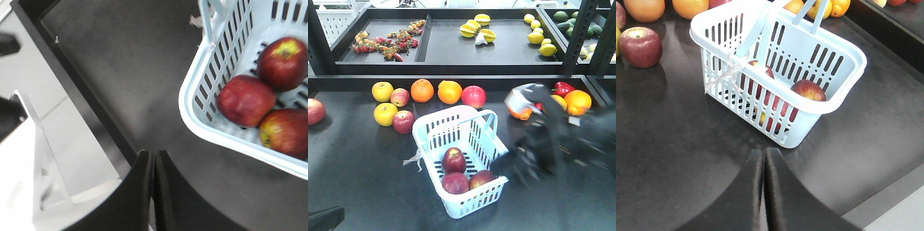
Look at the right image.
The depth of the apple at (x=809, y=90) is 0.447 meters.
distance from the point at (x=778, y=58) to the apple at (x=809, y=90) is roughly 0.128 meters
The depth of the point at (x=778, y=58) is 0.535 meters.
Between the point at (x=802, y=115) and the point at (x=752, y=112), the one that comes first in depth is the point at (x=802, y=115).
The point at (x=900, y=84) lies at roughly 0.633 meters from the camera.
The point at (x=652, y=69) sits deeper in the scene than the point at (x=669, y=198), by 0.168 meters.
The point at (x=678, y=169) is at a depth of 0.384 meters.
